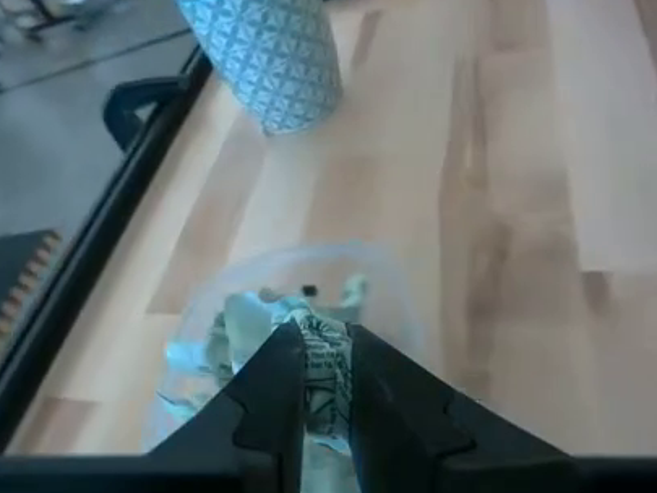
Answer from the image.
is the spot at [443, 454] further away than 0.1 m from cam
No
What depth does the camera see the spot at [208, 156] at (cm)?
37.7 cm
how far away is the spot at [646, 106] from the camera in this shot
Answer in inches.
10.5 in
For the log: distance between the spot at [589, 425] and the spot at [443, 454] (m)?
0.147 m
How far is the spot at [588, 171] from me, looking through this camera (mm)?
253 mm
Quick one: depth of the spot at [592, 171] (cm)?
25.2 cm
